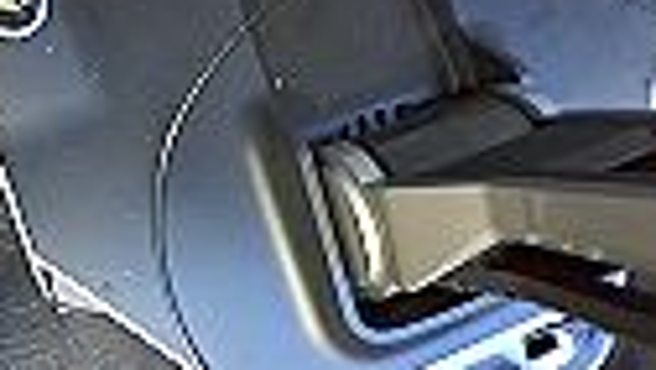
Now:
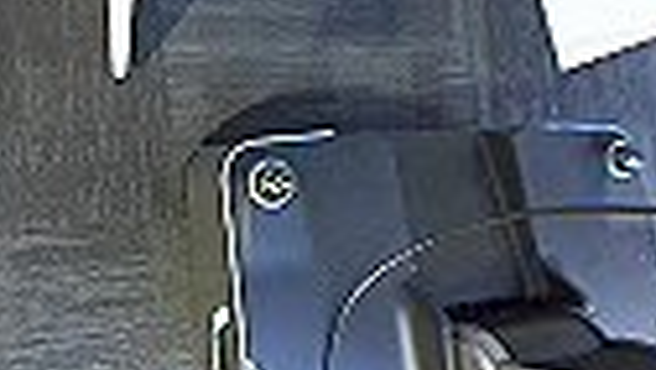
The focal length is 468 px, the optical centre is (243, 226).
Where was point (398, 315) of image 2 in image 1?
[248, 156]
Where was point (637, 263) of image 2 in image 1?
[614, 5]
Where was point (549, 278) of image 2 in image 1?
[475, 55]
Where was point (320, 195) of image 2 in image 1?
[96, 4]
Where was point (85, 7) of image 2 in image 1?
out of view
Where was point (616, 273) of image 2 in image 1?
[582, 27]
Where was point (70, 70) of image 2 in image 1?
out of view
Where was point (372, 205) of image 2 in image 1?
[184, 3]
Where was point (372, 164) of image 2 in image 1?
out of view
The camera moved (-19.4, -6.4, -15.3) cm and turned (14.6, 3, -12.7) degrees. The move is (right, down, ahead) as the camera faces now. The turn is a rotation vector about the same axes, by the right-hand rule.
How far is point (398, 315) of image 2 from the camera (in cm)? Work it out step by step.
In image 1: (248, 156)
Lens distortion: small
Corrected for the turn = (248, 156) rotated by (-14.6, -3, 12.7) degrees = (226, 275)
Shift in x = 226 - 398 = -172 px
Pixels from centre = 226 - 243 = -17 px
Depth = (focal length · move right - pixels from centre · move ahead) / shift = (468 · (-19.4) - (-17) · (-15.3)) / (-172) = (-9079.2 - 260.1) / (-172) = -9339.3 / (-172) = 54.3 cm
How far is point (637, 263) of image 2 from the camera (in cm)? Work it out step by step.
In image 1: (614, 5)
Lens distortion: small
Corrected for the turn = (614, 5) rotated by (-14.6, -3, 12.7) degrees = (578, 216)
Shift in x = 578 - 637 = -59 px
Pixels from centre = 578 - 243 = 335 px
Depth = (focal length · move right - pixels from centre · move ahead) / shift = (468 · (-19.4) - 335 · (-15.3)) / (-59) = (-9079.2 - (-5125.5)) / (-59) = -3953.7 / (-59) = 67.0 cm
